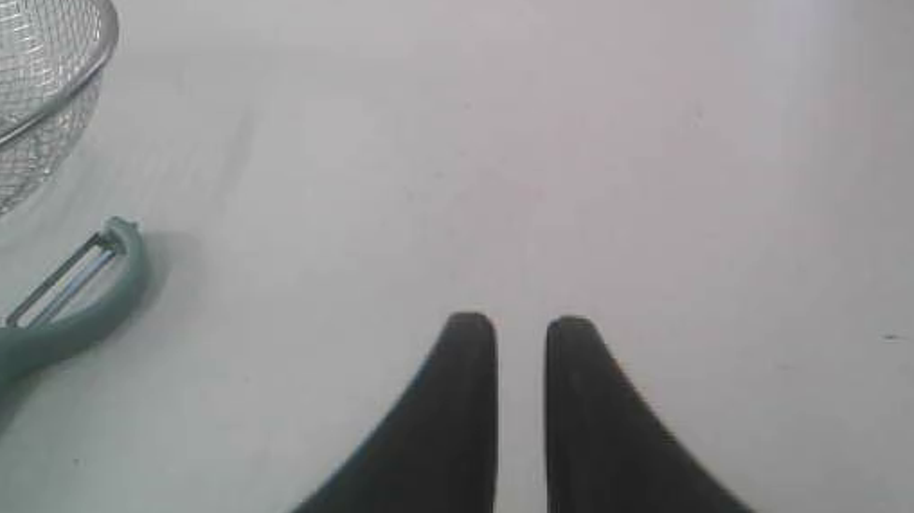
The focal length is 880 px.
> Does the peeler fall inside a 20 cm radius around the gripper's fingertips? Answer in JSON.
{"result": false}
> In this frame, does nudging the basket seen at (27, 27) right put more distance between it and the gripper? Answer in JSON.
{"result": false}
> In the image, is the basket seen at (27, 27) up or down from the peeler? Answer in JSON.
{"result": "up"}
